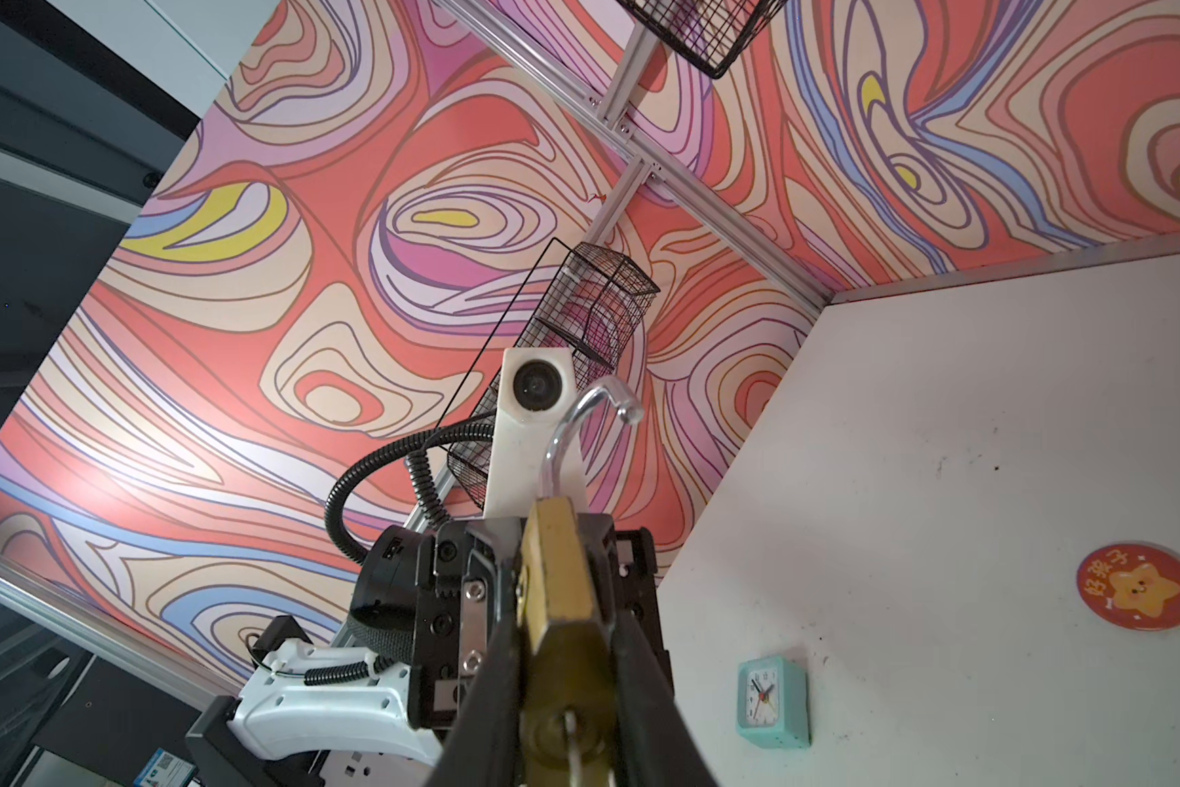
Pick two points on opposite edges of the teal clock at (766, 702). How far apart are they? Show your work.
Physical span ~ 6.4 cm
Edge pixels: (737, 702), (807, 702)
Apparent span = 807 - 737 = 70 px
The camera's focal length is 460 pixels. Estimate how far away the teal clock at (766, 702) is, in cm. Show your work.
Distance from the camera = focal length * physical span / apparent span = 460 * 6.4 / 70 = 42.1 cm
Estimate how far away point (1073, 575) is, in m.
0.308
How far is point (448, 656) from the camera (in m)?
0.178
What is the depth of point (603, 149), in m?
0.750
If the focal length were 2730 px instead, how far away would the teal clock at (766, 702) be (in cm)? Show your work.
Distance from the camera = focal length * physical span / apparent span = 2730 * 6.4 / 70 = 249.6 cm
